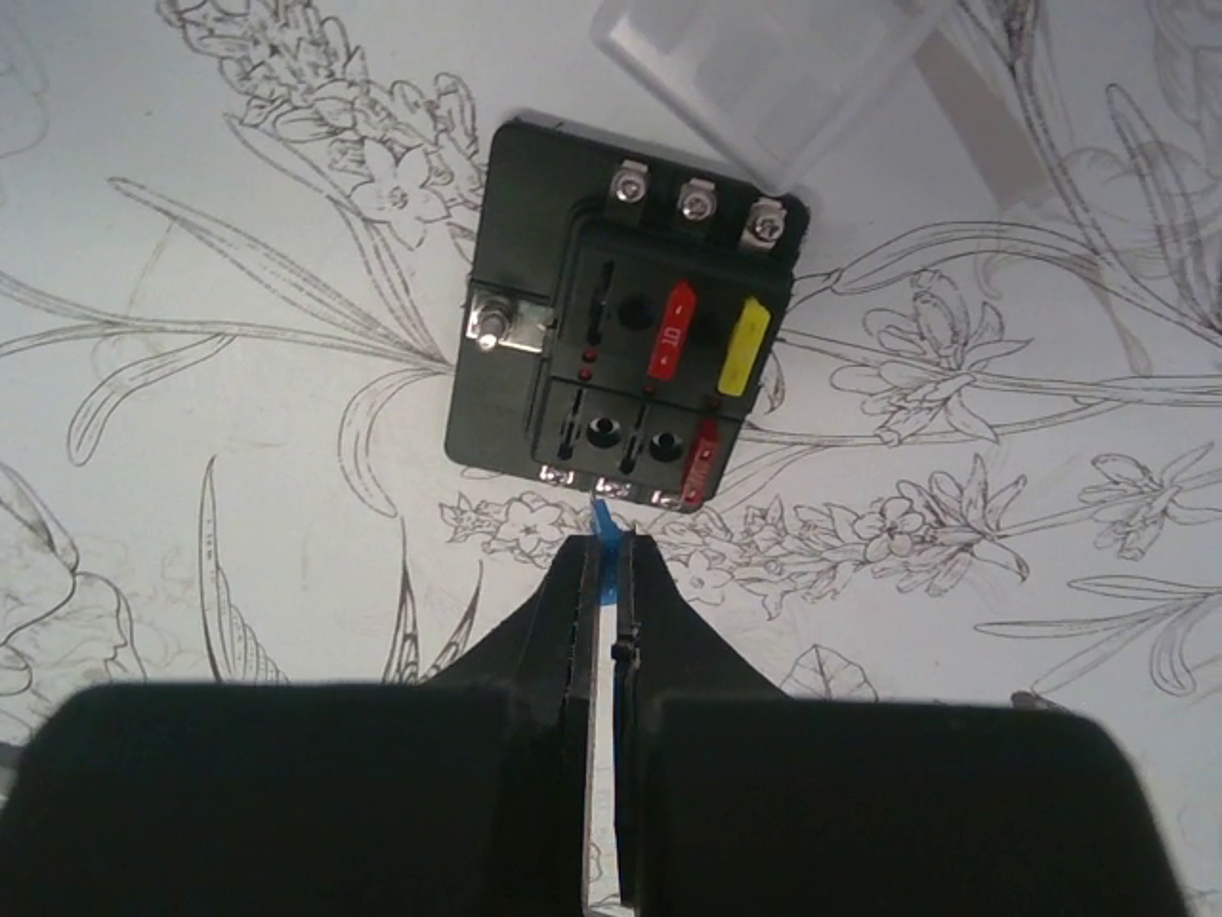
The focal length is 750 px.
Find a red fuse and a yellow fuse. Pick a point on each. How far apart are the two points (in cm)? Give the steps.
Red fuse: at (680, 304), depth ≈ 14.9 cm
Yellow fuse: at (753, 323), depth ≈ 15.1 cm
Difference in the image plane ≈ 1.5 cm
Depth difference = 15.1 - 14.9 = 0.2 cm
Total distance = √(difference in the image plane² + depth difference²) = √(1.5² + 0.2²) = 1.5 cm
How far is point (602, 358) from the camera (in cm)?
16.4
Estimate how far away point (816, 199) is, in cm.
16.6
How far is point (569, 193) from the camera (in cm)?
16.2
